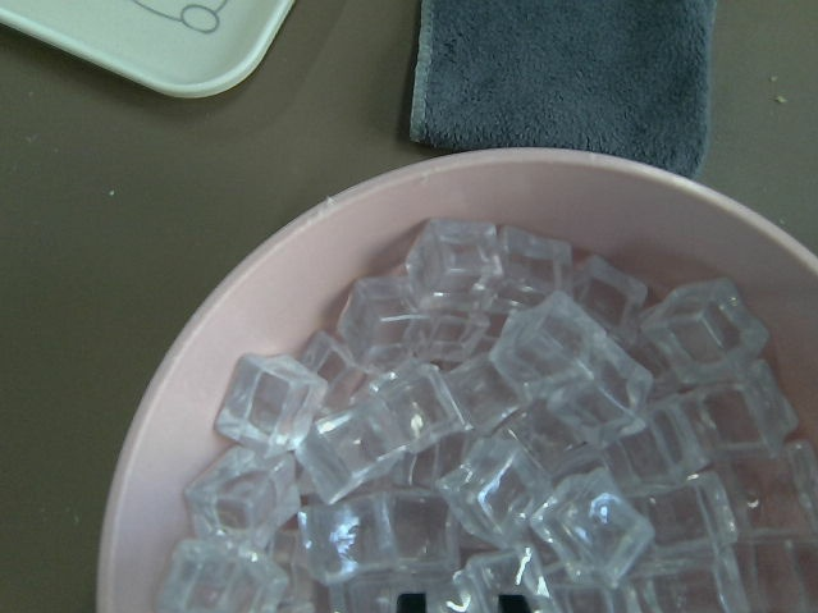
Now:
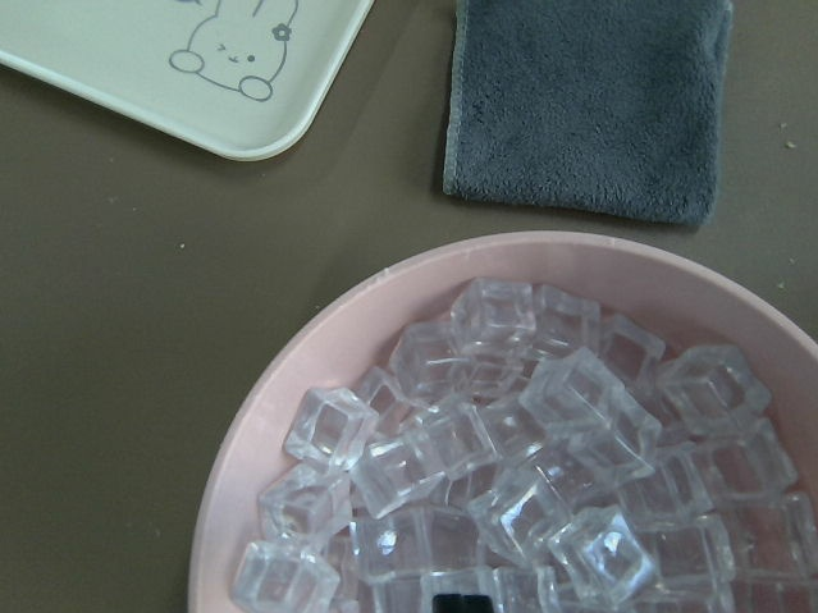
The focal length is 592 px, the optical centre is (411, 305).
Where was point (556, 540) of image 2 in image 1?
[539, 516]
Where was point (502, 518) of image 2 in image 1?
[479, 496]
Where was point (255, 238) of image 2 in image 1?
[196, 186]
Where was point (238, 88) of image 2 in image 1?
[180, 18]
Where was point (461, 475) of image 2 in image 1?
[424, 447]
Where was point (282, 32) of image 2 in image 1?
out of view
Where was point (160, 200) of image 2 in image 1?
[86, 140]
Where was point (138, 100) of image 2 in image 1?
[63, 27]
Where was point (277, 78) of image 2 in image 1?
[225, 8]
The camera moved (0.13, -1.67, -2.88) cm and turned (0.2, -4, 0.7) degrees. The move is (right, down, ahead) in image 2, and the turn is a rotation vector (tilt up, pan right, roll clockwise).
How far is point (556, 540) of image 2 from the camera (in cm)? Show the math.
Match in image 1: (539, 516)
Lens distortion: small
Without the rotation = (539, 516) rotated by (-0.2, 4, -0.7) degrees = (586, 520)
Parallax in x = 586 - 556 = 30 px
Pixels from centre = 586 - 411 = 175 px
Depth = (focal length * move right - pixels from centre * move ahead) / parallax = (592 * 0.13 - 175 * (-2.88)) / 30 = (76.96 - (-504)) / 30 = 580.96 / 30 = 19.4 cm
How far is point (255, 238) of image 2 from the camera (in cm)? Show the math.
Match in image 1: (196, 186)
Lens distortion: small
Without the rotation = (196, 186) rotated by (-0.2, 4, -0.7) degrees = (240, 193)
Parallax in y = 193 - 238 = -45 px
Pixels from centre = 193 - 305 = -112 px
Depth = (focal length * move down - pixels from centre * move ahead) / parallax = (592 * (-1.67) - (-112) * (-2.88)) / (-45) = (-988.64 - 322.56) / (-45) = -1311.2 / (-45) = 29.1 cm
